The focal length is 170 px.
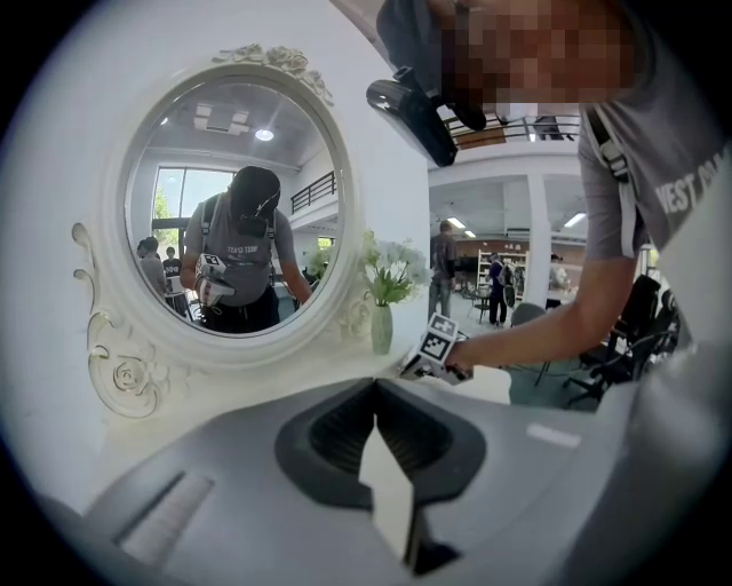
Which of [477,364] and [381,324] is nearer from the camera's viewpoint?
[477,364]

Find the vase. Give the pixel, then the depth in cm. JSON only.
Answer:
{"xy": [381, 325], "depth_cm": 48.9}

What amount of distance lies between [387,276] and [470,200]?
134.48 inches

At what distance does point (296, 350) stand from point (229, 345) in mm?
147

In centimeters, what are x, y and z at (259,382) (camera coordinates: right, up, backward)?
(-23.3, -18.5, -31.3)

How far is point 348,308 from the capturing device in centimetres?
51.1

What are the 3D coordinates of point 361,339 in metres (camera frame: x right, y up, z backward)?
(-0.019, -0.139, -0.550)

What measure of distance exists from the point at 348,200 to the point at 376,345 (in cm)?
43.9

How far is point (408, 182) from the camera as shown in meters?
0.749

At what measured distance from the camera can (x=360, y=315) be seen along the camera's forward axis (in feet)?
1.748

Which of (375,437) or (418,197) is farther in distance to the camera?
(418,197)

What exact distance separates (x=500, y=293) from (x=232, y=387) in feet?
12.922

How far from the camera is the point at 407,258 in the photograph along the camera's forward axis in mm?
418

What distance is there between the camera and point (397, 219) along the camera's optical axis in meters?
0.691

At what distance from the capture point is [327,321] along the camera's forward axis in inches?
16.92

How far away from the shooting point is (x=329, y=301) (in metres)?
0.436

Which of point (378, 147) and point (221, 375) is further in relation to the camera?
point (378, 147)

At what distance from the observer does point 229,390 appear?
0.264m

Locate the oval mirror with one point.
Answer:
(235, 211)
